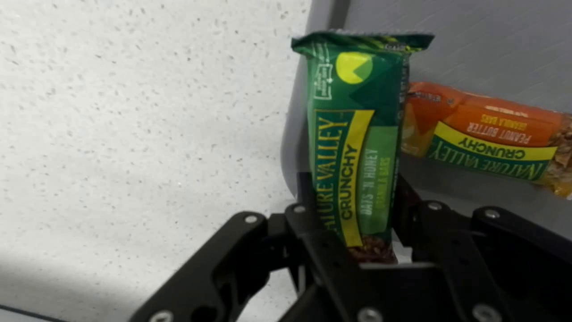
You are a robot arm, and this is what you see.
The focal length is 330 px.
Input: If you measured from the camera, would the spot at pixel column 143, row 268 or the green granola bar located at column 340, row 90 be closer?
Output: the green granola bar located at column 340, row 90
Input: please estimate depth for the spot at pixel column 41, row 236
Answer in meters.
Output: 0.285 m
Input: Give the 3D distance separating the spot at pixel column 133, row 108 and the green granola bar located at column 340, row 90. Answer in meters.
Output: 0.162 m
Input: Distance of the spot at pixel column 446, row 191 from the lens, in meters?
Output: 0.226 m
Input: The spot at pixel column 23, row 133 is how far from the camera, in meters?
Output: 0.240 m
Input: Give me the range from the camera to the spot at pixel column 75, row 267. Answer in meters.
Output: 0.300 m
